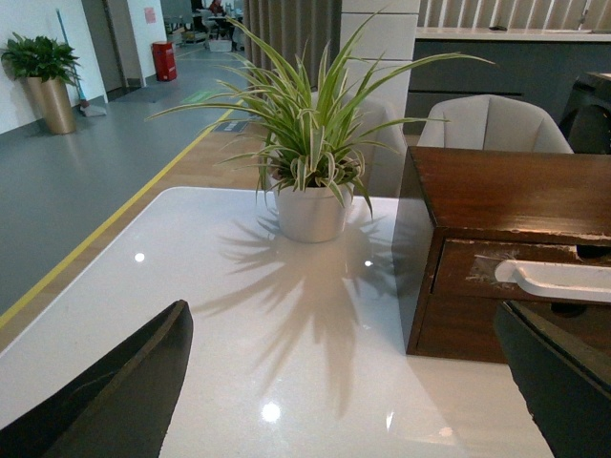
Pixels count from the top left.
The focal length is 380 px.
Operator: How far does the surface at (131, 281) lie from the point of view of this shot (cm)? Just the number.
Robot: 65
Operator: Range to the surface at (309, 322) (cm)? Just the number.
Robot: 58
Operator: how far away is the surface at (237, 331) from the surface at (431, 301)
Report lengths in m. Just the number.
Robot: 0.28
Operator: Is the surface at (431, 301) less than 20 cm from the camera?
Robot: no
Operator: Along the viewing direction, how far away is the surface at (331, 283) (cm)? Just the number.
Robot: 66
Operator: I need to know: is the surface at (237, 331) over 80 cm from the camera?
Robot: no
